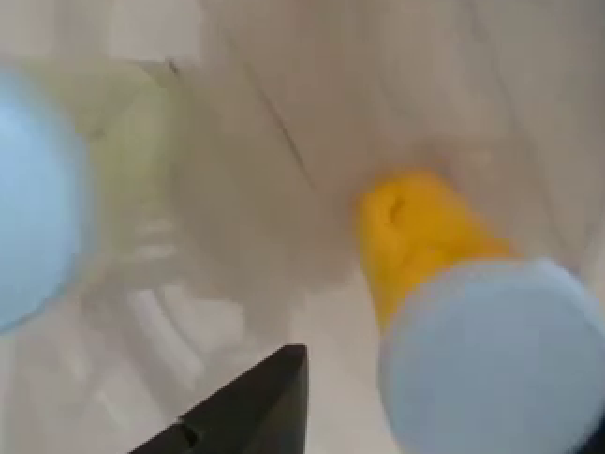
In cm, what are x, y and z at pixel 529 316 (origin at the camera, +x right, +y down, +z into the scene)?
(2.6, 1.0, 6.6)

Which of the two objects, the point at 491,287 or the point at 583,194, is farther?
the point at 583,194

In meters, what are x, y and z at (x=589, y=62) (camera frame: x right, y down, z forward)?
(0.060, -0.035, 0.123)

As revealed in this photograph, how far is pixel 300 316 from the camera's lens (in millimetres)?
138

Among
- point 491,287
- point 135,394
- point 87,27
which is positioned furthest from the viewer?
point 135,394

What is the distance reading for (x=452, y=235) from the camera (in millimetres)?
90

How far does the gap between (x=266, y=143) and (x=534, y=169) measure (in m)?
0.058

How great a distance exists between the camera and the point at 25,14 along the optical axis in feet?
0.399

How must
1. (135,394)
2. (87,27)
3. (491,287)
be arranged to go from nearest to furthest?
1. (491,287)
2. (87,27)
3. (135,394)

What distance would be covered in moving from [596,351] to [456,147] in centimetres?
6.9

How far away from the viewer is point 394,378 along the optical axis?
0.068 metres

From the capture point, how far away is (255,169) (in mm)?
129

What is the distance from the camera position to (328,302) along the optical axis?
13.7cm

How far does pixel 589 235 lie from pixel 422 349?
85 millimetres

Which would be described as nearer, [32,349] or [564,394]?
[564,394]

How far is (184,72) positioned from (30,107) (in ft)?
0.215

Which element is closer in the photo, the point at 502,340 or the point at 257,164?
the point at 502,340

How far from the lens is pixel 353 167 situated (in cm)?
12.9

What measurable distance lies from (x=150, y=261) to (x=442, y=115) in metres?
0.070

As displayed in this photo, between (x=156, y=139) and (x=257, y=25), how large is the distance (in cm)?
3.0

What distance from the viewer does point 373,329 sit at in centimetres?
13.9

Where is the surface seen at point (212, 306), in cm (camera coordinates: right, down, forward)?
(-2.0, 1.8, 13.7)

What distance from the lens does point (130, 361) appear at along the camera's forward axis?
141 mm
